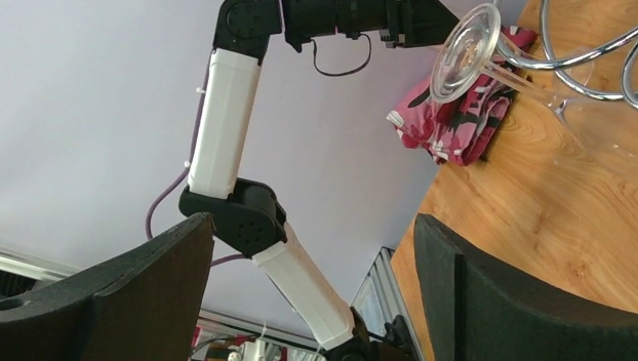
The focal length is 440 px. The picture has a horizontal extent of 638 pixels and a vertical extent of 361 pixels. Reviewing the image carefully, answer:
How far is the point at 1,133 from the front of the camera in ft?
2.76

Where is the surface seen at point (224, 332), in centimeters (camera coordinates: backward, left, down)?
(-102.9, 21.6, 34.8)

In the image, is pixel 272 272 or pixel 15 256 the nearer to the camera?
pixel 272 272

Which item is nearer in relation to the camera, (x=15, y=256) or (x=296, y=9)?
(x=296, y=9)

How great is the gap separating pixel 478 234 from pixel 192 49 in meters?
0.59

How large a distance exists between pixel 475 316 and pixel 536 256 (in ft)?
1.66

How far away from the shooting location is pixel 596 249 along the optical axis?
451 mm

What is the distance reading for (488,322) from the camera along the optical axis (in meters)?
0.08

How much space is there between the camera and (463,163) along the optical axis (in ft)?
2.31

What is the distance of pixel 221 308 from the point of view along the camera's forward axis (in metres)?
1.02

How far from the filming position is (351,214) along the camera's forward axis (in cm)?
95.8

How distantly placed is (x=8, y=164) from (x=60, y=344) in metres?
0.98

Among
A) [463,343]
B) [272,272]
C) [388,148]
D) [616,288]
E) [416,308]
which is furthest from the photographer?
[388,148]

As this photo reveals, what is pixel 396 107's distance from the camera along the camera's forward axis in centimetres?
83.8

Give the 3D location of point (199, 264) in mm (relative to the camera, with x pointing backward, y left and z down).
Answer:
(-133, 35, 25)

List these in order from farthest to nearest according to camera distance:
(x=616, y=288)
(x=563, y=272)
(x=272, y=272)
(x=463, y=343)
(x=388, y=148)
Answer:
(x=388, y=148)
(x=272, y=272)
(x=563, y=272)
(x=616, y=288)
(x=463, y=343)

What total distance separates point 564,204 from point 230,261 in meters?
0.69

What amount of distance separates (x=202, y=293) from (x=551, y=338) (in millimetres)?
105

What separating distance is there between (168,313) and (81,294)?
0.03 m

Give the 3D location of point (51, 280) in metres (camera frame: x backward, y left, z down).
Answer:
(-0.943, 0.560, 0.209)

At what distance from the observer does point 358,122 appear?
87.4cm

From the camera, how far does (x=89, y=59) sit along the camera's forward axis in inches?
31.38
